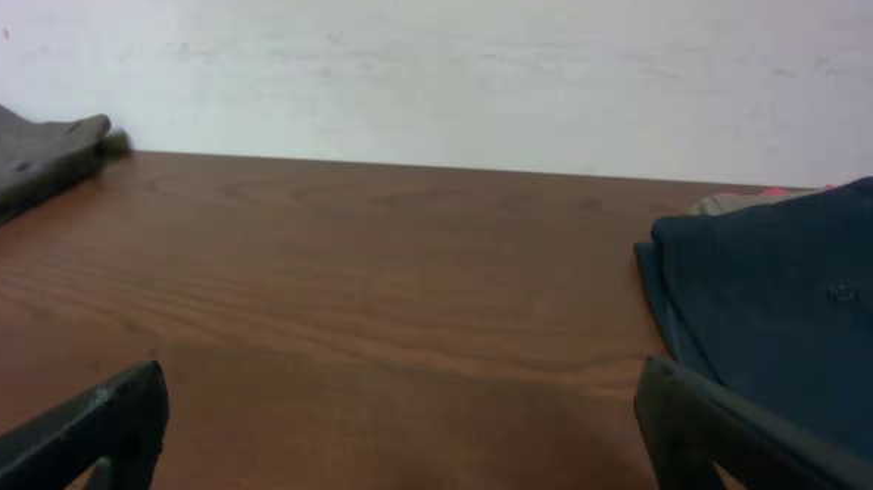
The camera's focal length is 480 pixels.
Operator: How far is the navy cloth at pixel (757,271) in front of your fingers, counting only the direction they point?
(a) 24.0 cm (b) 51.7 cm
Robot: a
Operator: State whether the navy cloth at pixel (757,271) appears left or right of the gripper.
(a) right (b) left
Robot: a
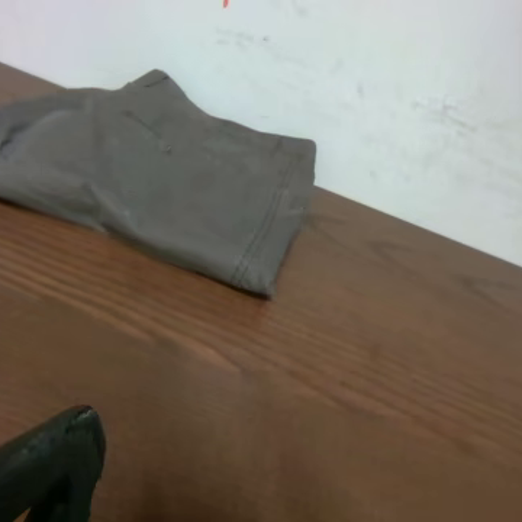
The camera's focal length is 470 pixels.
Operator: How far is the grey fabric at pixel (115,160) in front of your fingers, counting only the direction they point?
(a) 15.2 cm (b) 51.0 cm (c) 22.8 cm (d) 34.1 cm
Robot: d
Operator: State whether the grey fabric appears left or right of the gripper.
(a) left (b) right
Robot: a
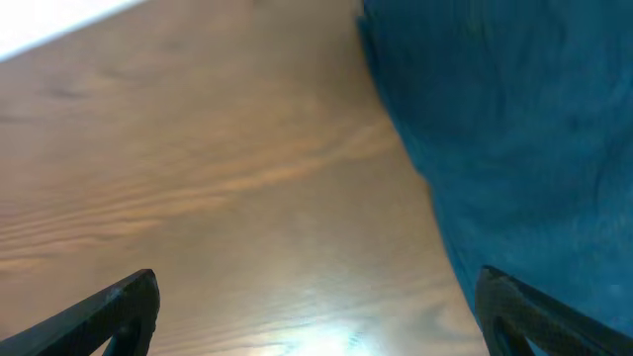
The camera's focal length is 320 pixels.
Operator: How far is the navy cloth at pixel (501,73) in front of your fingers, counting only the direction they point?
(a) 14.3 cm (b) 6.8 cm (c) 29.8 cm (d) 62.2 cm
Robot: c
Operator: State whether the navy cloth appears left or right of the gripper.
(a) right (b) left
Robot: a
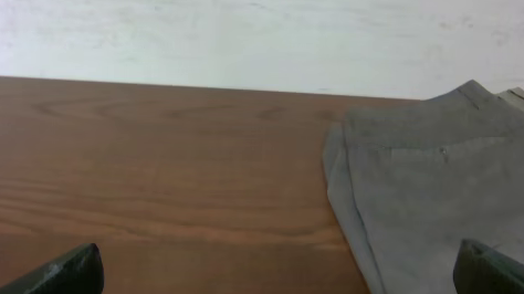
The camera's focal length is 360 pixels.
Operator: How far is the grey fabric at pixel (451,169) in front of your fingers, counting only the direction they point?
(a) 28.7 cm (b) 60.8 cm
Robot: a
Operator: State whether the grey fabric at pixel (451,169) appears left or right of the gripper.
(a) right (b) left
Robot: a
